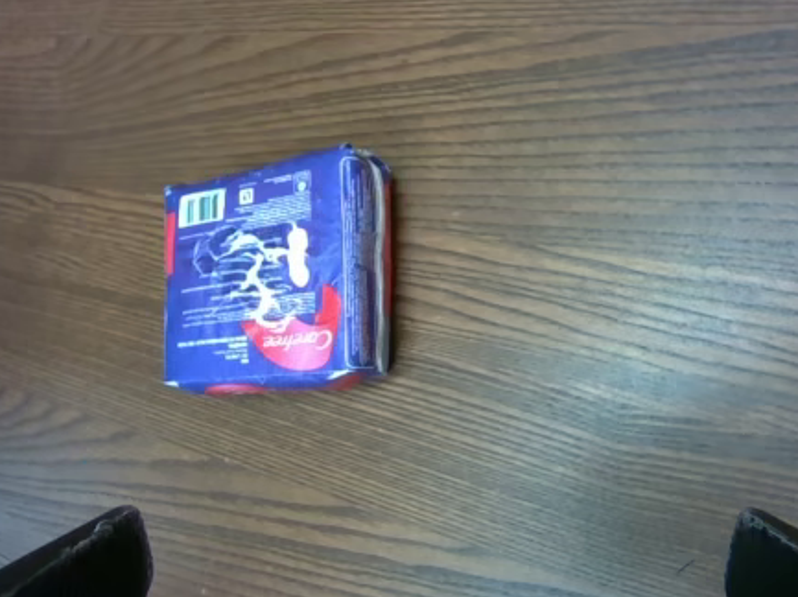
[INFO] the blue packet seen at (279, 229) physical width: 127 millimetres.
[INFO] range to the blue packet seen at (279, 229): 308 millimetres.
